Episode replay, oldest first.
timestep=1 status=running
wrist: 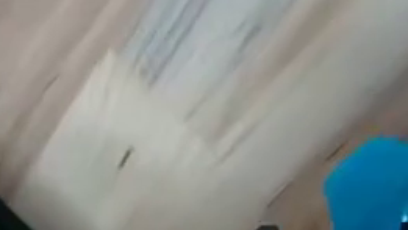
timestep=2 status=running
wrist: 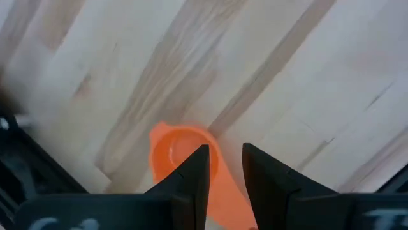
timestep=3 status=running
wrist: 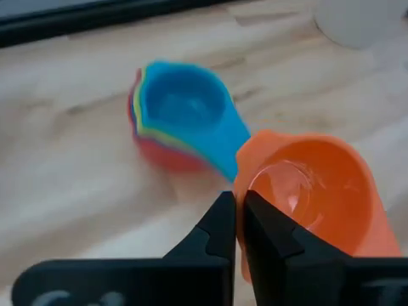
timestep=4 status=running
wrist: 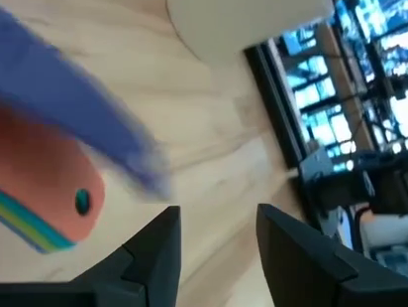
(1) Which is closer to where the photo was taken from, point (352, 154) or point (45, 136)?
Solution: Point (45, 136).
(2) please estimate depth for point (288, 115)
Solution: About 21.6 inches.
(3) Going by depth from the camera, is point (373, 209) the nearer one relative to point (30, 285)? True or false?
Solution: False.
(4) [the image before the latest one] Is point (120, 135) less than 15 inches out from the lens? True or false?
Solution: True.
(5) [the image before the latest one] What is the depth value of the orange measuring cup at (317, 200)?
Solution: About 5.1 inches.
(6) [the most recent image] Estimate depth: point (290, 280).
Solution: About 3.1 inches.
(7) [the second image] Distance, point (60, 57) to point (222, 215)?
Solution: About 10.4 inches.
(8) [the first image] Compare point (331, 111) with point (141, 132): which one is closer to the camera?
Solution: Point (331, 111).
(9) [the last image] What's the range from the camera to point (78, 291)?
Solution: About 1.3 inches.
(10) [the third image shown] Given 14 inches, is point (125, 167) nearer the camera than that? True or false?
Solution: True.
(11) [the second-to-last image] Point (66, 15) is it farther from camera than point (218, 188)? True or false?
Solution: True.
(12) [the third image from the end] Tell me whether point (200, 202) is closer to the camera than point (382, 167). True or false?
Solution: True.
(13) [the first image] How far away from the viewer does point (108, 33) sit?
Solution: About 6.2 inches.
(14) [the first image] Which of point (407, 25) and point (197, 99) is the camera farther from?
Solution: Point (197, 99).
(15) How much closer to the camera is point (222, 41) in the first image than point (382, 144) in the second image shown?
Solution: 1.7 inches.
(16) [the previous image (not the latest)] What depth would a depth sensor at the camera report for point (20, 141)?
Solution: About 9.8 inches.
